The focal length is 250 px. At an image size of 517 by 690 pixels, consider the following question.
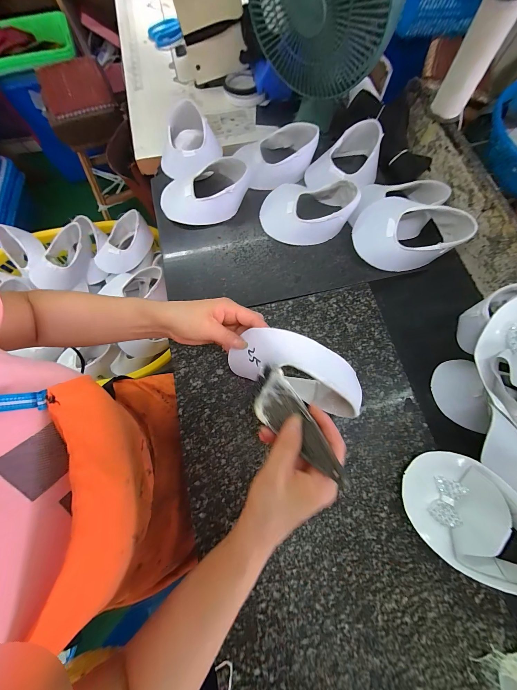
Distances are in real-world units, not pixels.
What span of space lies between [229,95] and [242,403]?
2.344 feet

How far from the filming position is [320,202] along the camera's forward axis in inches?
19.10

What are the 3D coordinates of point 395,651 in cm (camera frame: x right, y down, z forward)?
(15.5, 34.7, 28.8)

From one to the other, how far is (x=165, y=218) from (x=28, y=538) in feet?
1.60

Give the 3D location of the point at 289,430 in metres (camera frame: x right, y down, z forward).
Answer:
(0.029, 0.080, 0.240)

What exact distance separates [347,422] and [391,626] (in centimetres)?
22.8

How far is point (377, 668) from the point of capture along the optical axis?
0.927 ft

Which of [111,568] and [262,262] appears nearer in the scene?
[111,568]

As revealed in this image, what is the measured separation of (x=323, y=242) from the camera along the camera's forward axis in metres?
0.46

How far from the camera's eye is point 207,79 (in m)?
0.60

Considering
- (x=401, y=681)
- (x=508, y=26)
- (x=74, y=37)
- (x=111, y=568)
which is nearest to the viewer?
(x=111, y=568)

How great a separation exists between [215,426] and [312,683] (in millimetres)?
294

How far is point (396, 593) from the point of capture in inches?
11.97

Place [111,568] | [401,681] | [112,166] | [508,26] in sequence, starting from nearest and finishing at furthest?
[111,568]
[401,681]
[508,26]
[112,166]

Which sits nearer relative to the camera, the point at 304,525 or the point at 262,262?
the point at 304,525

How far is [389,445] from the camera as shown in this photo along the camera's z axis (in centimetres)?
35.7

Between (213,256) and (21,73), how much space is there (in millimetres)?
1375

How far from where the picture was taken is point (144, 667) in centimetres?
23.1

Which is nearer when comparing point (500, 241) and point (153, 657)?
point (153, 657)

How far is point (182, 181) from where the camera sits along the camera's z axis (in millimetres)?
494

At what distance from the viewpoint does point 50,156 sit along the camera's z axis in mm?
1265

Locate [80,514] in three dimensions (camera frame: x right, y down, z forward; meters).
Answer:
(-0.126, 0.119, 0.180)

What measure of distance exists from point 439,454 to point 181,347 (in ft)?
1.29
